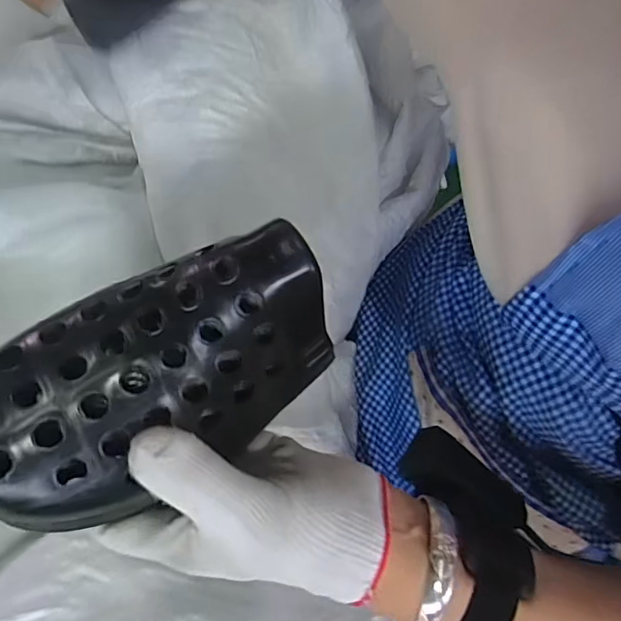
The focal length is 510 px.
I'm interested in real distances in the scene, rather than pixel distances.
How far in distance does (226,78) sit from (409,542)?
268mm

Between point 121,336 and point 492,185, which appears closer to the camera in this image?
point 121,336

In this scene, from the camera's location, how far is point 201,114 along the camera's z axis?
289mm

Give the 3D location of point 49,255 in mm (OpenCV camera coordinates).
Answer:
(-177, -37, 339)

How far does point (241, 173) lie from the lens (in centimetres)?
29.8

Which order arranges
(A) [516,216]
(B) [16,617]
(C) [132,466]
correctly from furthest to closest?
(A) [516,216] → (B) [16,617] → (C) [132,466]

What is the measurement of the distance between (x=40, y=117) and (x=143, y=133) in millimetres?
84

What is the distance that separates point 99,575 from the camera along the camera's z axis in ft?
0.821

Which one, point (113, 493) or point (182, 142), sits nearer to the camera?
point (113, 493)

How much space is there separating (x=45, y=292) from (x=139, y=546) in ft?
0.633

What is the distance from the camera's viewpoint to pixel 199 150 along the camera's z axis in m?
0.291

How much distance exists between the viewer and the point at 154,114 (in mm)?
294

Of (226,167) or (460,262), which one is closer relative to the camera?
(226,167)

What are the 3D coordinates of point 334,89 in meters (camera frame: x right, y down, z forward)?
(0.015, -0.146, 0.334)

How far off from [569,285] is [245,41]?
0.237 m

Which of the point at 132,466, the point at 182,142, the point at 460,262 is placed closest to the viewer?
the point at 132,466

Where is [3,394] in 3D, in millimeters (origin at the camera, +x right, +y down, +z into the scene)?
(-104, 28, 171)

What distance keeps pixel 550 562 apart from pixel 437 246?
0.231m

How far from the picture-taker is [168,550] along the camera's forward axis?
22.2 centimetres

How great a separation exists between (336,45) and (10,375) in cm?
27.8

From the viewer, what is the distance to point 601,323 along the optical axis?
0.240m

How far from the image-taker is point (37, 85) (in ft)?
1.023

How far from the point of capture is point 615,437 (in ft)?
1.028
